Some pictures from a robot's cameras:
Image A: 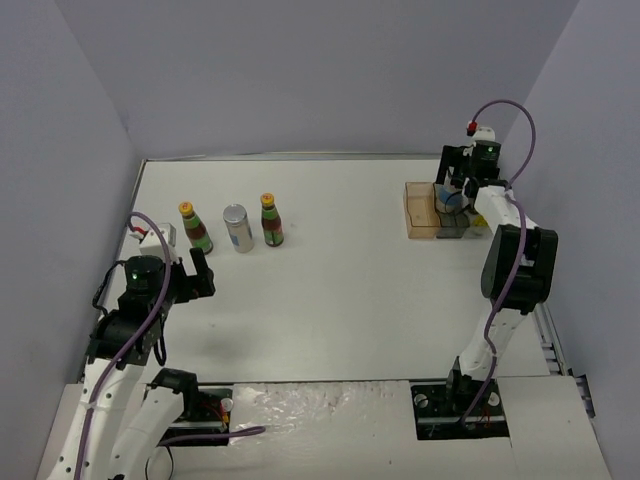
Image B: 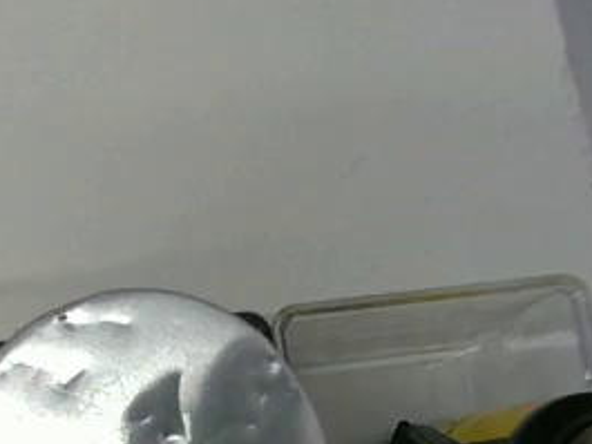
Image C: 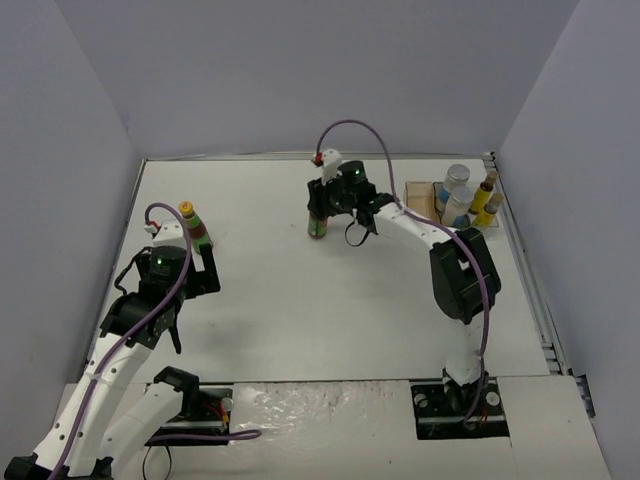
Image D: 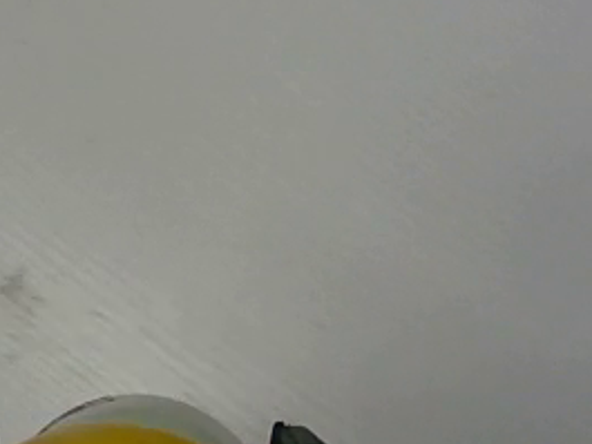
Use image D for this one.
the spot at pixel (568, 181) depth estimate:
297 millimeters.
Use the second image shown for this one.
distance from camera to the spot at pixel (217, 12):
316 millimeters.
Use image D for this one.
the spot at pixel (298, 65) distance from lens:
301 millimeters.
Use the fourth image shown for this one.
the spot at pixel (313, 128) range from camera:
295 millimeters.
